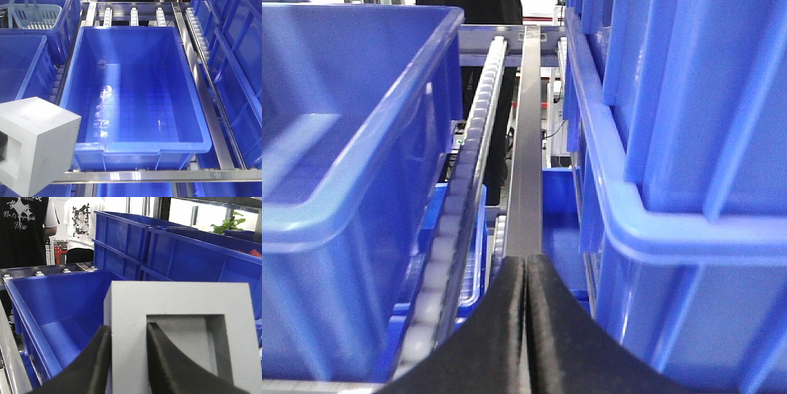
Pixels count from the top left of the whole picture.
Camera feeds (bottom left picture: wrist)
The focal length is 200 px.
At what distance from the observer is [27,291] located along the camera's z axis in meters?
0.586

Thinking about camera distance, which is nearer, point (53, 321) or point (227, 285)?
point (227, 285)

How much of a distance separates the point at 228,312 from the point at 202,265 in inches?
20.71

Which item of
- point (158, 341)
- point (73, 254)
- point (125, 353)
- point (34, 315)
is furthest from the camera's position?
point (73, 254)

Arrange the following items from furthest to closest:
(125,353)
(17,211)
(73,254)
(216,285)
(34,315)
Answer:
(73,254)
(17,211)
(34,315)
(216,285)
(125,353)

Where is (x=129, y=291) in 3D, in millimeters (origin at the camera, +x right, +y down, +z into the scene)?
(2, 3, 123)

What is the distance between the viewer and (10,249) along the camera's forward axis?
127.5cm

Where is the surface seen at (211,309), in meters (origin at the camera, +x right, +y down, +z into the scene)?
(0.056, 0.015, 0.132)

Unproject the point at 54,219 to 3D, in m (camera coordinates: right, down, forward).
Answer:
(-0.488, -0.460, 1.401)

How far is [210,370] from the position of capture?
0.132 m

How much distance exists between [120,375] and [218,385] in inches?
2.38

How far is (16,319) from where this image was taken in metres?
0.577

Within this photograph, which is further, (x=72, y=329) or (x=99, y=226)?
(x=99, y=226)

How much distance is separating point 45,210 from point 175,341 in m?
1.434

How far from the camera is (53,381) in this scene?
6.6 cm

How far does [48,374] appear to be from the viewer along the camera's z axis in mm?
308

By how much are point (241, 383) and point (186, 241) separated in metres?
0.567

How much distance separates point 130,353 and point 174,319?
0.039 m

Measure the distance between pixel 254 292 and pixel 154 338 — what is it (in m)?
0.531

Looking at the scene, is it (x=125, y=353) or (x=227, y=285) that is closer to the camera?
(x=125, y=353)

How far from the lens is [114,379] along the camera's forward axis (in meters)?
0.109

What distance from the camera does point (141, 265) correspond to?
0.856 meters

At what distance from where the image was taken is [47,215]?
1.370m
